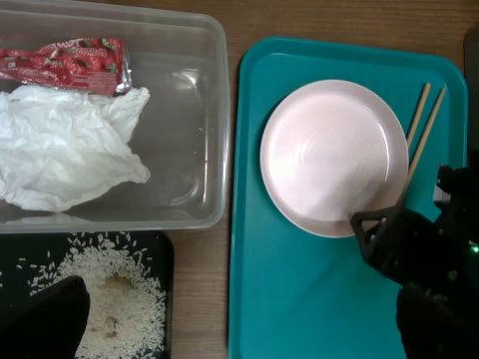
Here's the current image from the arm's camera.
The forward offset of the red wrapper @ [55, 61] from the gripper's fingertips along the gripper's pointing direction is 26 cm.
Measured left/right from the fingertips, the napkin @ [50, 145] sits 19 cm to the left.
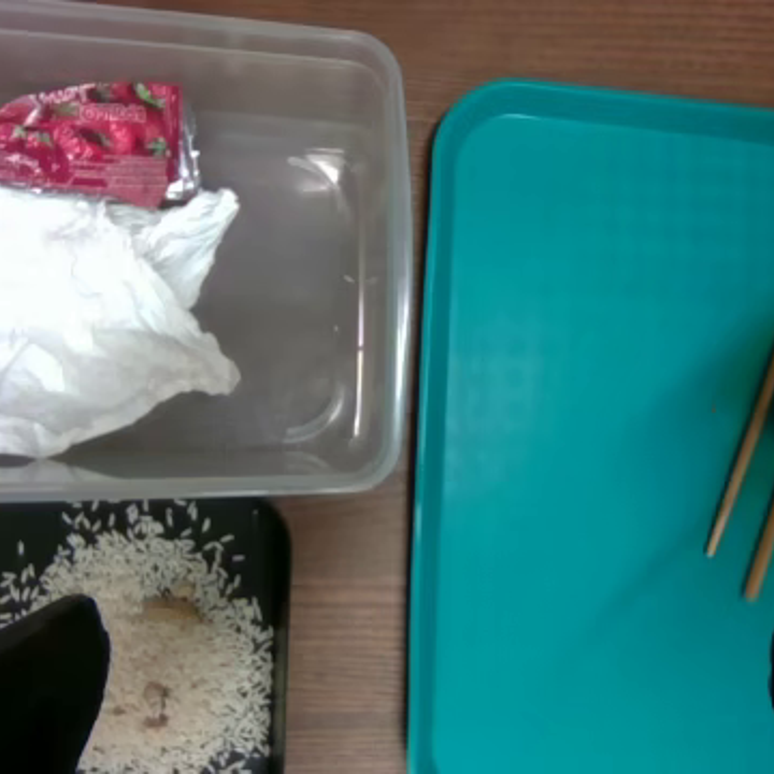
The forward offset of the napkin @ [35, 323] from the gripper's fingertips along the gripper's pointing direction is 23 cm.
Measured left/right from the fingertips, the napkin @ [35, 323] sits 19 cm to the left.
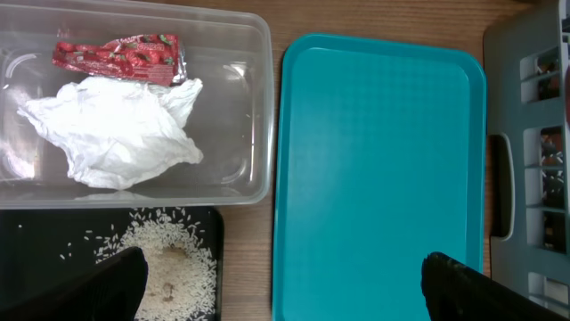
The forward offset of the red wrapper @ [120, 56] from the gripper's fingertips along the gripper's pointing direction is 26 cm.
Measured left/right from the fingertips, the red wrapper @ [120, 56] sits 18 cm to the left.
